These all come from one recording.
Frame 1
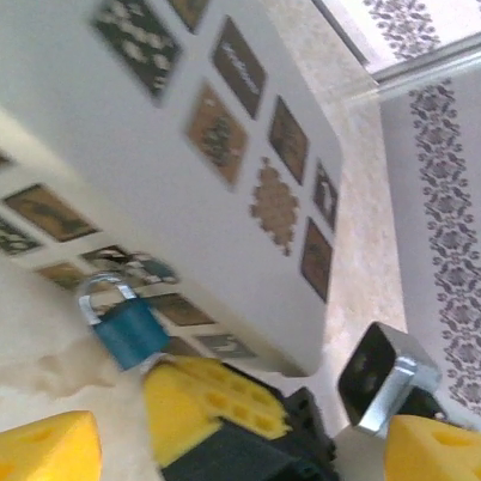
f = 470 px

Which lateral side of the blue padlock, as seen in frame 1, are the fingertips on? right
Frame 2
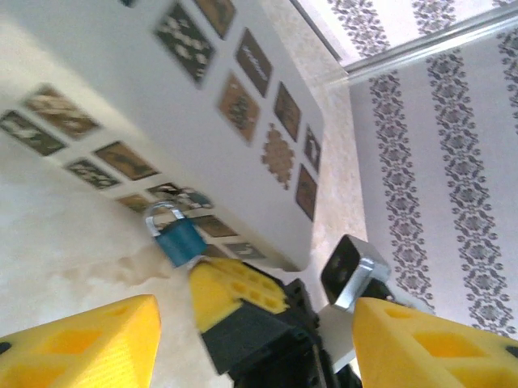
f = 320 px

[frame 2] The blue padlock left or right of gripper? left
